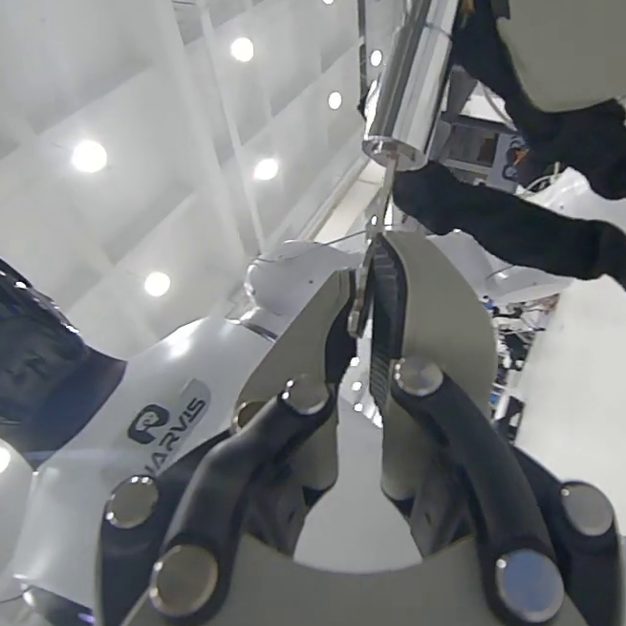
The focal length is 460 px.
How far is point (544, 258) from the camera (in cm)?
16.5
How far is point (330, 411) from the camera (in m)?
0.084
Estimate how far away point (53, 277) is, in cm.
311.9
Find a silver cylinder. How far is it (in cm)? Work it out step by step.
Location: (408, 66)
Edges: (387, 64), (445, 78)
Apparent size = sqrt((445 - 387)^2 + (78 - 64)^2) = 60 px
True size ≈ 1.6 cm
Distance = focal length * true size / apparent size = 460 * 1.6 / 60 = 12.3 cm
